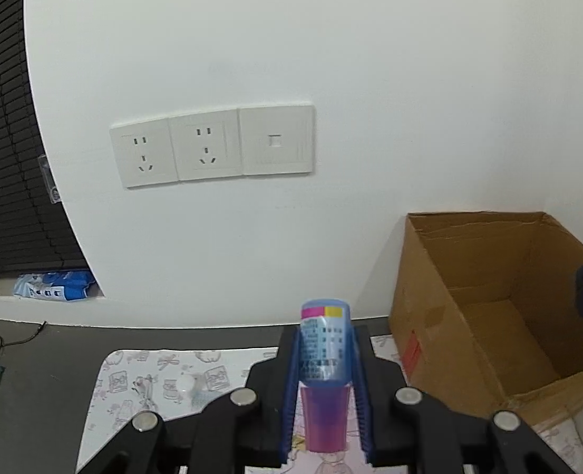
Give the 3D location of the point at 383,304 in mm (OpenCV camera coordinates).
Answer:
(158, 117, 536)

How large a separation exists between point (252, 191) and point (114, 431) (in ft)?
1.389

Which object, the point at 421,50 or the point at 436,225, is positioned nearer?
the point at 421,50

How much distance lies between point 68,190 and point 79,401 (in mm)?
349

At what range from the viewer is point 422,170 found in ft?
1.286

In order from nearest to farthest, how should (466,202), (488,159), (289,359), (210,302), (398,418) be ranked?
(398,418) < (289,359) < (488,159) < (466,202) < (210,302)

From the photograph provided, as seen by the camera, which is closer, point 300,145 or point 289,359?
point 289,359

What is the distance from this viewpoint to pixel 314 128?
0.362 meters

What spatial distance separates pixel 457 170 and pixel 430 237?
11.0 centimetres

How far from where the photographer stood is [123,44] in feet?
0.944

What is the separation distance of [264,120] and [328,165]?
9.7 cm

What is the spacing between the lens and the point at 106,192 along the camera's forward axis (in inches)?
15.57

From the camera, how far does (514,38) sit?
277 mm

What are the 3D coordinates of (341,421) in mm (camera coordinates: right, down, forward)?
(18, 70, 108)

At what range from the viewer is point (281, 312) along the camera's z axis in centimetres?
53.9

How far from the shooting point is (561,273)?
1.251ft

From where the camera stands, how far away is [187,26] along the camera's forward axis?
28.5 centimetres

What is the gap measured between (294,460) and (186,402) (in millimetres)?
186

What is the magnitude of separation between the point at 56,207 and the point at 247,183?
1.153 feet

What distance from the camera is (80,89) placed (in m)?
0.312

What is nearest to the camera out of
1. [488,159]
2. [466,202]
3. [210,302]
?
[488,159]

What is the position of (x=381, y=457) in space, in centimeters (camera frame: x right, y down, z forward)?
(1.9, 5.0, 5.9)

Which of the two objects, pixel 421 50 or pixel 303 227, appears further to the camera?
pixel 303 227
